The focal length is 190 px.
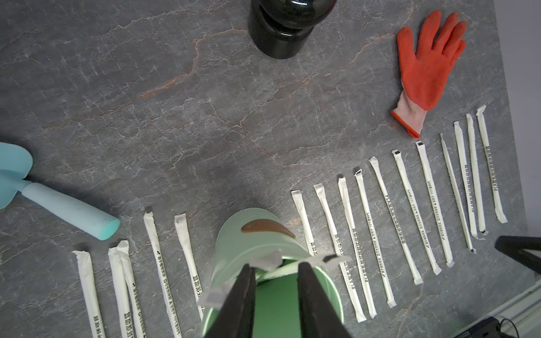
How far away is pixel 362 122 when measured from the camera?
0.328 m

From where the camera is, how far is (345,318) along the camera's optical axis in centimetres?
31.9

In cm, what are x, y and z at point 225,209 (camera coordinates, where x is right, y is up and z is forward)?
(-6.9, -5.9, 27.7)

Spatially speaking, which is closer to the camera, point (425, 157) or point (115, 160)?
point (115, 160)

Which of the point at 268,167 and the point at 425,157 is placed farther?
the point at 425,157

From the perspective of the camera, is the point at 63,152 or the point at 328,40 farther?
the point at 328,40

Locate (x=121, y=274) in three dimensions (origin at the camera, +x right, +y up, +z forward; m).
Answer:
(-0.194, -0.129, 0.242)

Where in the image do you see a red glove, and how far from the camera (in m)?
(427, 61), 0.344 m

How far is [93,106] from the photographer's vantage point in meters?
0.241

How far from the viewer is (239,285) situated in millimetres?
76

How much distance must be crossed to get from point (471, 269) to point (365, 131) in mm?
351

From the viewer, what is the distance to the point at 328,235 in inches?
12.30

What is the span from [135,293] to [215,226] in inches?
4.88

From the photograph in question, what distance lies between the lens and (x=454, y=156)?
37.3 centimetres

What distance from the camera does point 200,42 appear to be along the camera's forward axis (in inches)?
10.61

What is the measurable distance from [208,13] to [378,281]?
19.13 inches

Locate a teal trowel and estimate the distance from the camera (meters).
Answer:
[67, 209], 0.211 meters

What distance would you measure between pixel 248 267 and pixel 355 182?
281 mm

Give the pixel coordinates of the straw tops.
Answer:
[269,260]

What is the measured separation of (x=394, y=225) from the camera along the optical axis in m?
0.339
